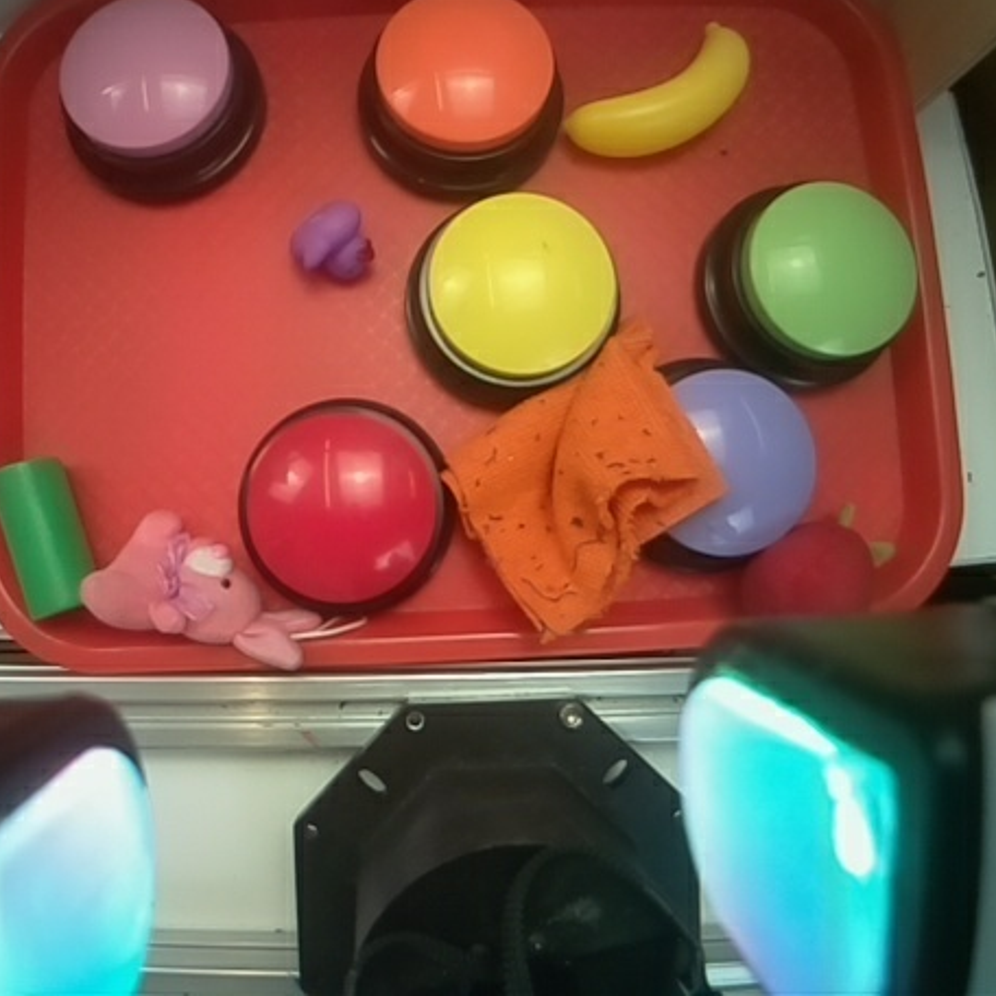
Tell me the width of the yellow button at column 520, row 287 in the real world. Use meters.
0.08 m
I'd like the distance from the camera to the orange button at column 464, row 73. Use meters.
0.28 m
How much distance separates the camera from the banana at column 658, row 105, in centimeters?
29 cm
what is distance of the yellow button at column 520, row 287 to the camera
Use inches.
11 in
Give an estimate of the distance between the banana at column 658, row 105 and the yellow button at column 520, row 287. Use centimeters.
10 cm
